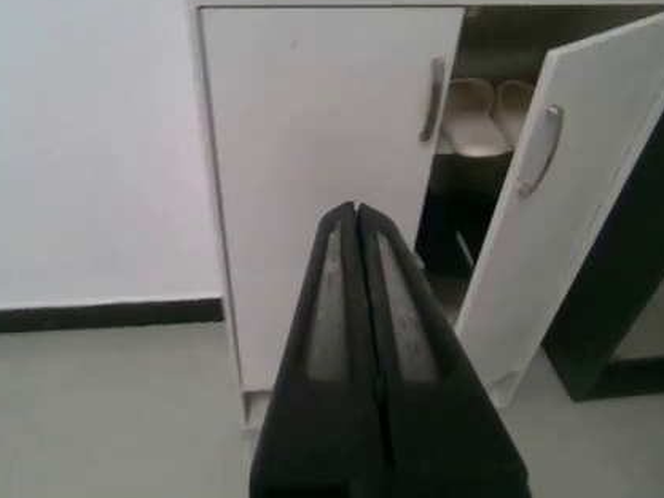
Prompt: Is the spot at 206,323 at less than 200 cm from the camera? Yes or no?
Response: Yes

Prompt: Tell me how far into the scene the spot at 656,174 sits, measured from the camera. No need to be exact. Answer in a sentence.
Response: The camera is 79 cm from the spot at 656,174.

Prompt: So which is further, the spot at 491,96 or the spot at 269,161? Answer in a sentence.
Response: The spot at 491,96 is more distant.

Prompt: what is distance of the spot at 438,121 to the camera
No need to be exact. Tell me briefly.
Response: Somewhere near 56 cm.

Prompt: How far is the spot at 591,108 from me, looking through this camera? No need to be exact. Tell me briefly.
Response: Approximately 52 cm.

